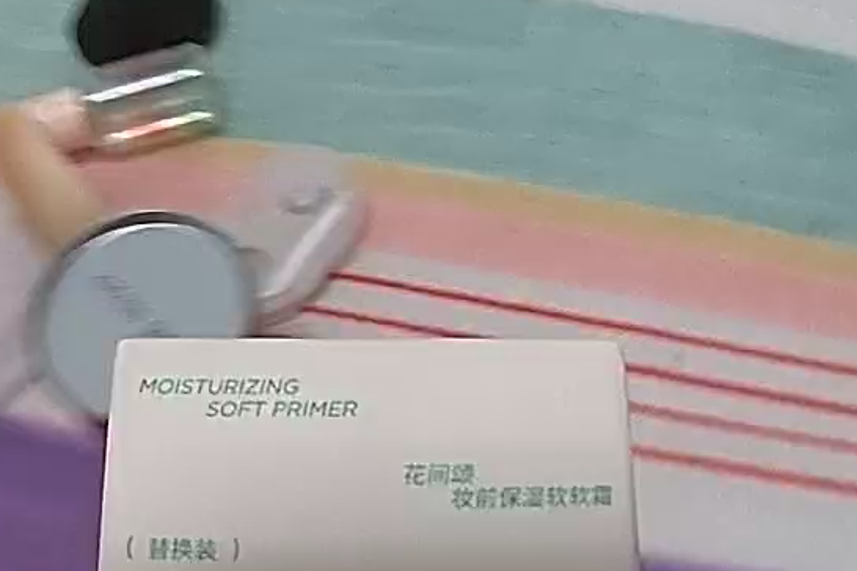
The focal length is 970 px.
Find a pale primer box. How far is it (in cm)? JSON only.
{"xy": [366, 554], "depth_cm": 8.5}
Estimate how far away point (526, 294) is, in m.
0.281
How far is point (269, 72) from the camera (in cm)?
32.9
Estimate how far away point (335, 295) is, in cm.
28.6
